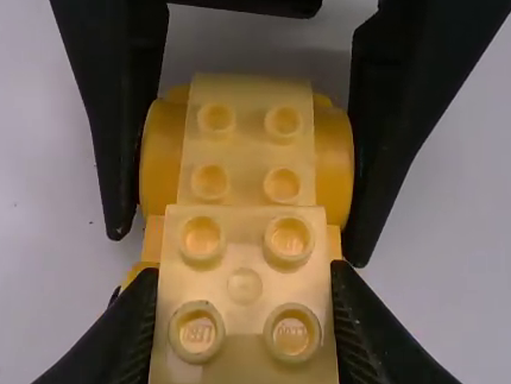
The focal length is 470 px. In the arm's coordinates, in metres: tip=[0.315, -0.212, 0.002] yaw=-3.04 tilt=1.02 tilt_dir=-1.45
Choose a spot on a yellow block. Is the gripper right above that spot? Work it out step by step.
Yellow block: at (244, 290)
Where the gripper would land: (244, 291)
Gap right in the image ≈ 0.000 m
Gap up in the image ≈ -0.002 m
Image right, in the arm's axes = (cos(yaw), sin(yaw)) = (cos(-3.04), sin(-3.04)) = (-0.995, -0.101)
Image up, in the arm's axes = (-sin(yaw), cos(yaw)) = (0.101, -0.995)
Move = gap right · image right + gap up · image up = 0.000 · (-0.995, -0.101) + (-0.002) · (0.101, -0.995) = (0.000, 0.002) m
Target = tip + move = (0.315, -0.212) + (0.000, 0.002) = (0.315, -0.210) m
Distance to move = √(0.000² + 0.002²) = 0.002 m
Lined up (within 0.02 m)? 0.002 < 0.02, so yes
